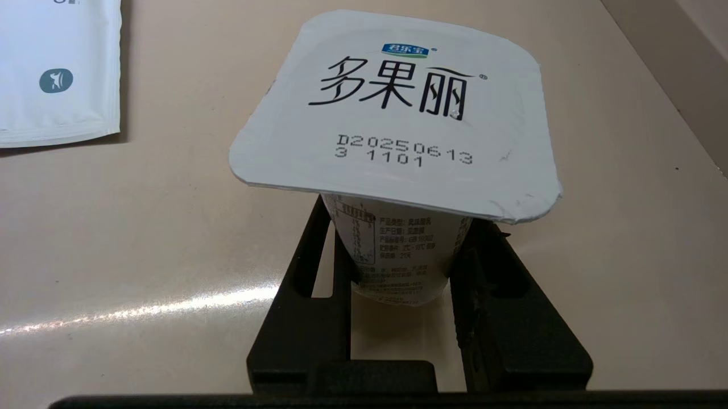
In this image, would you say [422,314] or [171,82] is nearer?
[422,314]

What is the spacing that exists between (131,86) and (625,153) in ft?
0.74

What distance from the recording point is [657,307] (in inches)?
5.32

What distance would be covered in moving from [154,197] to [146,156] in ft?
0.07

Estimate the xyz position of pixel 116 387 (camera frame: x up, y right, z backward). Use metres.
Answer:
(-0.054, -0.074, -0.111)

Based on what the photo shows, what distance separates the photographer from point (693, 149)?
0.17m

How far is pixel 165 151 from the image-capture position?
0.496ft

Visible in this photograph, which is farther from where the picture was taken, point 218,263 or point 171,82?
point 171,82

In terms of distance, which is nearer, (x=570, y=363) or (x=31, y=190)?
(x=570, y=363)

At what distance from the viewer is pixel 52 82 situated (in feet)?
0.52

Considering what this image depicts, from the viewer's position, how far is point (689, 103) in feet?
0.57

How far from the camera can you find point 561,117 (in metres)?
0.18

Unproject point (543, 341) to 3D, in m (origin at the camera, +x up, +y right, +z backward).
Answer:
(-0.027, 0.035, -0.073)

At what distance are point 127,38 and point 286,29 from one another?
0.251 ft

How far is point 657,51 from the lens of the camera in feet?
0.61

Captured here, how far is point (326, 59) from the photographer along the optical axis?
8.6 centimetres

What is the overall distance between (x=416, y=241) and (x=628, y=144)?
0.14 m

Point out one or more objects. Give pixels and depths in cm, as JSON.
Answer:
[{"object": "flat foil lid", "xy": [398, 113], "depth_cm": 7.6}]
